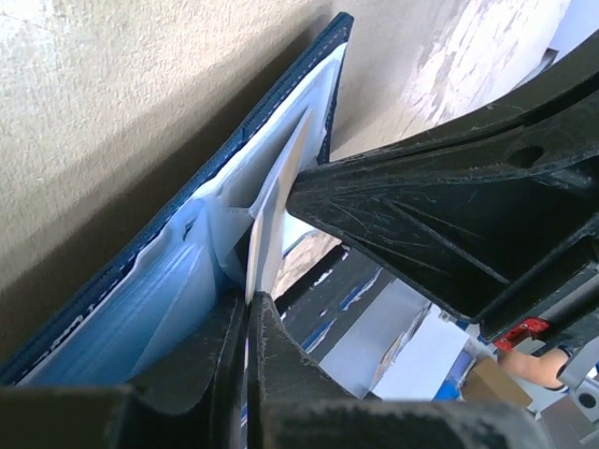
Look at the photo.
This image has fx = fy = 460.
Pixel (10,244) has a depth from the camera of 9.0 centimeters.
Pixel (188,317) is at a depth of 12.7 centimeters.
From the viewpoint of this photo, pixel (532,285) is 14.9 centimeters away.
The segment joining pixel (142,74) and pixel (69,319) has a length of 5.5 centimeters.
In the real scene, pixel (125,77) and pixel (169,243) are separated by 3.9 centimeters, point to point.
